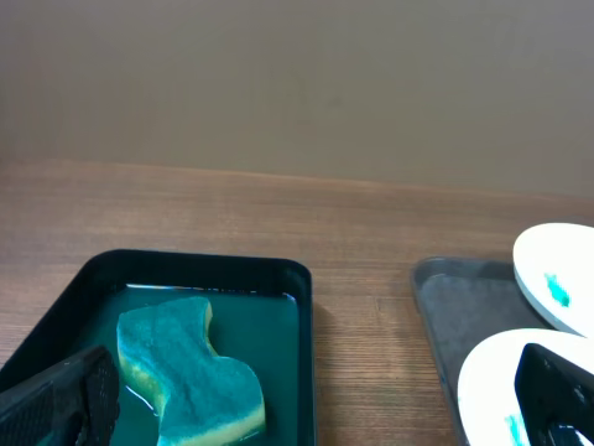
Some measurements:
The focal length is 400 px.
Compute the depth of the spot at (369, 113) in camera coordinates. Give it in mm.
563mm.
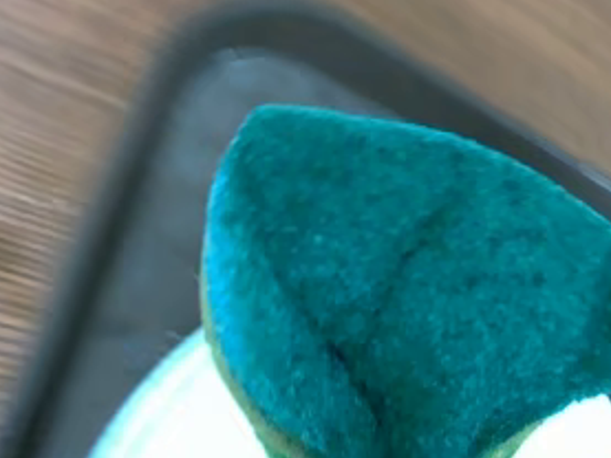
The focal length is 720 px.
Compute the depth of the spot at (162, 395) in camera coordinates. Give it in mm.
188mm.
